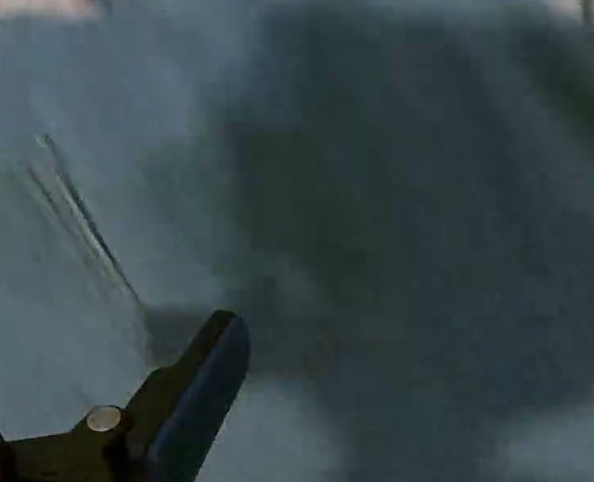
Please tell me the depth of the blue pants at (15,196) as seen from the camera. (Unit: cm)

18.2 cm

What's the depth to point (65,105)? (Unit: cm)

17.5 cm

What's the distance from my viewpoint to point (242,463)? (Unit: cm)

18.7 cm

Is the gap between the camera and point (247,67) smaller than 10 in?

Yep

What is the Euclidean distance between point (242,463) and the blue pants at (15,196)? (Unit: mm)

141 mm

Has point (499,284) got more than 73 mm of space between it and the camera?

Yep

